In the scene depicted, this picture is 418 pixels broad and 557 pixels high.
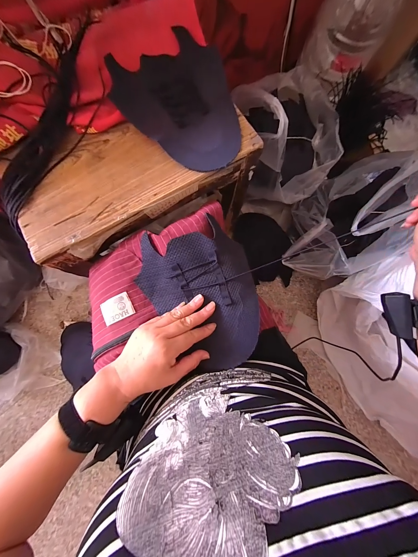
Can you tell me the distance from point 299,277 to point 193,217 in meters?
0.58

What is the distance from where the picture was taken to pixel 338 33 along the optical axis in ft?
2.21

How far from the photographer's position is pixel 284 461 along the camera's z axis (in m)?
0.18

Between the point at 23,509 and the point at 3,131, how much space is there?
1.677 feet

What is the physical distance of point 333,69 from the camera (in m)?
0.72

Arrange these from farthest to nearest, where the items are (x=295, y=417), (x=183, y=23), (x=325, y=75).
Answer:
(x=325, y=75) → (x=183, y=23) → (x=295, y=417)

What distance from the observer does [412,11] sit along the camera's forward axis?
0.64 m

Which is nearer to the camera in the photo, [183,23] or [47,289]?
[183,23]

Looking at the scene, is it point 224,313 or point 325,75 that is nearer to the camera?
point 224,313

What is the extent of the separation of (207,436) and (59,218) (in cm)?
37.9

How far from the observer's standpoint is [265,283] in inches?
31.58

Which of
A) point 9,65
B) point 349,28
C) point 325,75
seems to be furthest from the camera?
point 325,75

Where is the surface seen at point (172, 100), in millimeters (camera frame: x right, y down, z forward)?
(-64, -307, 362)

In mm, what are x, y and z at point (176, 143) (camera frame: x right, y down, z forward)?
(-55, -229, 357)

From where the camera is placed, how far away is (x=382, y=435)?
756mm

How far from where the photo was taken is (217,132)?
0.37m

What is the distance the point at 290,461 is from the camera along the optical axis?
0.575 feet

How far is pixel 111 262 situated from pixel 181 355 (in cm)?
19.5

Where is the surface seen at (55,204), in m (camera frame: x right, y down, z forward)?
(-0.255, -0.122, 0.348)

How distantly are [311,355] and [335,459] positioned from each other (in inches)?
27.23

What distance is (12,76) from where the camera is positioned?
32.9cm

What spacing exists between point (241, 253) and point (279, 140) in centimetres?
24.7

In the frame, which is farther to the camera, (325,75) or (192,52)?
(325,75)
